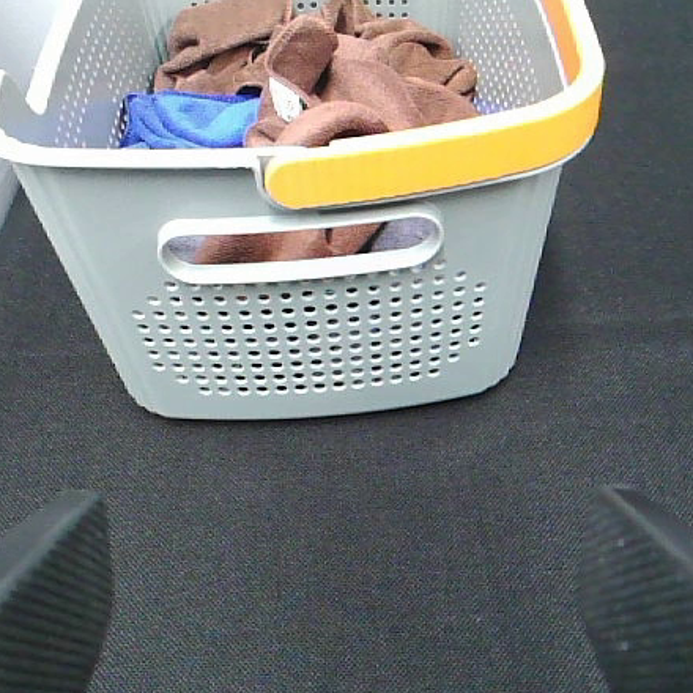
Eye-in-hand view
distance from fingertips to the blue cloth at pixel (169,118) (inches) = 17.1
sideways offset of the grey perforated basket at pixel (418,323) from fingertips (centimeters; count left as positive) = -4.1
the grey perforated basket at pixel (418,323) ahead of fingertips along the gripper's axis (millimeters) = 261
